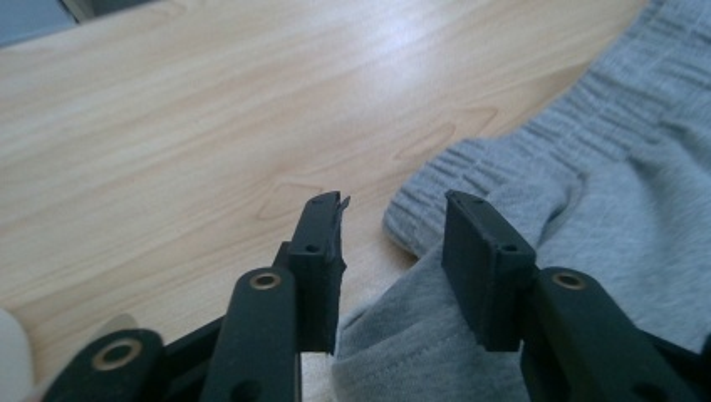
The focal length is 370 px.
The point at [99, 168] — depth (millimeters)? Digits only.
175

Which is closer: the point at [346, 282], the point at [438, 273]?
point at [438, 273]

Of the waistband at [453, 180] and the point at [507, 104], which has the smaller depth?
waistband at [453, 180]

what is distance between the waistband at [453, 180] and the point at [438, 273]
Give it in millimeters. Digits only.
59

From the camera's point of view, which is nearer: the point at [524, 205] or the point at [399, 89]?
point at [524, 205]

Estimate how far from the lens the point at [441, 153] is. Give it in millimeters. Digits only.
168

